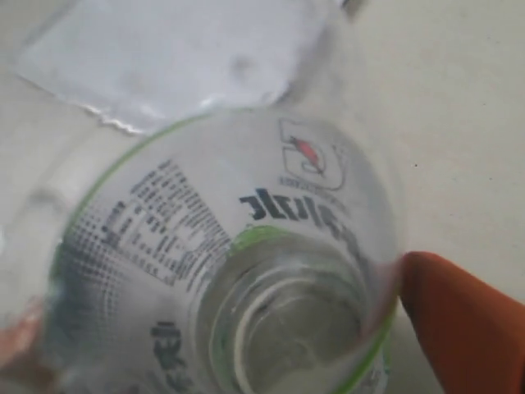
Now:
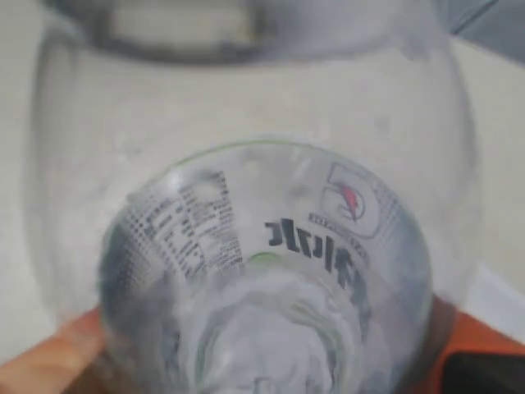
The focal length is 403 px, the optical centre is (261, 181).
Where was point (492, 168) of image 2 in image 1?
out of view
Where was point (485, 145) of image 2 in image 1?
out of view
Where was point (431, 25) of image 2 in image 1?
out of view
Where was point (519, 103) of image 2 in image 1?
out of view
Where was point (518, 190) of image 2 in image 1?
out of view
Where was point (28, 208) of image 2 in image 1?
out of view
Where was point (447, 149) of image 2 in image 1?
out of view
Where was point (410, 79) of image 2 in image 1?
out of view
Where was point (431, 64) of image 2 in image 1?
out of view
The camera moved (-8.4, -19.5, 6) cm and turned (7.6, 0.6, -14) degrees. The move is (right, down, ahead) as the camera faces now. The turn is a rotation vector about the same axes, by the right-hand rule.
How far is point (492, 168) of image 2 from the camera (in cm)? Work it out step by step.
Same point in image 1: out of view, so can't triangulate
Depth: about 31.8 cm
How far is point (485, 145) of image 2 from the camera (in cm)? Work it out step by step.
Same point in image 1: out of view, so can't triangulate
Depth: about 33.0 cm
